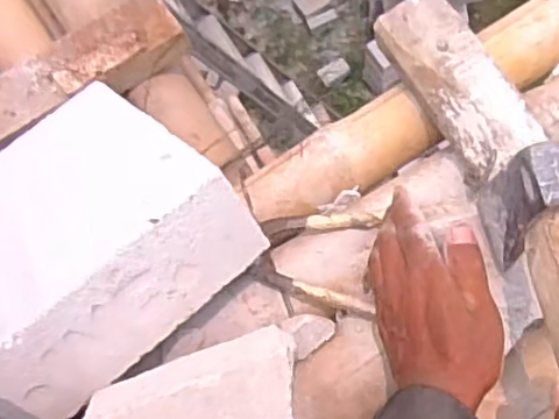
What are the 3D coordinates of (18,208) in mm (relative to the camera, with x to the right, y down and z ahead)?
(-173, 2, 532)

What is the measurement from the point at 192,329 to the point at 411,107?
23.6 cm

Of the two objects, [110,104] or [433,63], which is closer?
[433,63]

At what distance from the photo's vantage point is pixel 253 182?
58.4 cm

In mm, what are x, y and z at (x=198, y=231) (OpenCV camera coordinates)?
(-50, 15, 482)

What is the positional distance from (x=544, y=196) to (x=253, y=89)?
2.44 m

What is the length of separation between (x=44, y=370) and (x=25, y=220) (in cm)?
10.8

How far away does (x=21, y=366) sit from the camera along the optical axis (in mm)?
455

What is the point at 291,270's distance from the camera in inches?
21.82

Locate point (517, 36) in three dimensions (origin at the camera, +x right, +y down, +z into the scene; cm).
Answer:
(18.9, -13.6, 58.3)

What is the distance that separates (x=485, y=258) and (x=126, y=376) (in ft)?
0.81

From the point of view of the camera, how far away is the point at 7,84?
0.67 metres

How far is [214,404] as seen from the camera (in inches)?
16.68

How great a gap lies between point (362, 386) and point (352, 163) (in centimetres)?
17.3

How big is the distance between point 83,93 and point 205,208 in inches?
8.54

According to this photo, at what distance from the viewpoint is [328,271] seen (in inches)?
21.67

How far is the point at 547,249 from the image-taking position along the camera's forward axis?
38.6cm

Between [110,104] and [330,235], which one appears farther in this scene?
[110,104]

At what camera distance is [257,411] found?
1.404 ft

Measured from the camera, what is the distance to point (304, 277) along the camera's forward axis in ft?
1.81
